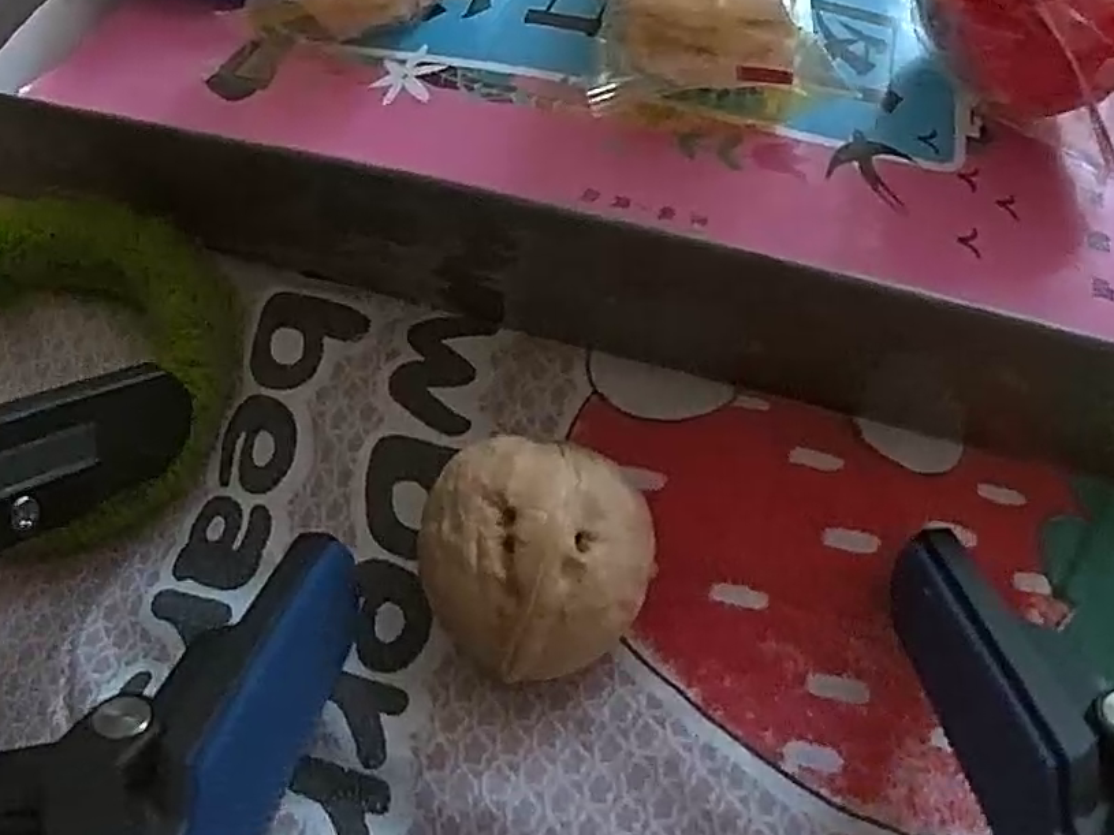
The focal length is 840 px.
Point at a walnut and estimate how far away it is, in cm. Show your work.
Pixel: (536, 555)
Edges: (417, 534), (649, 592)
Span in pixels = √((649 − 417)² + (592 − 534)²) = 239 px
Actual span ≈ 3.2 cm
Depth = focal length × actual span ÷ span in pixels = 840 × 3.2 ÷ 239 = 11.2 cm
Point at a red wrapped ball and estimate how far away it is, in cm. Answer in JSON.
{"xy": [1035, 8], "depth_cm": 13.3}
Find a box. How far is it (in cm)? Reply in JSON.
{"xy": [775, 309], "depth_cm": 12.4}
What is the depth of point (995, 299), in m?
0.147
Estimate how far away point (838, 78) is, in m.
0.181
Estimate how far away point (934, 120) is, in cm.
17.4
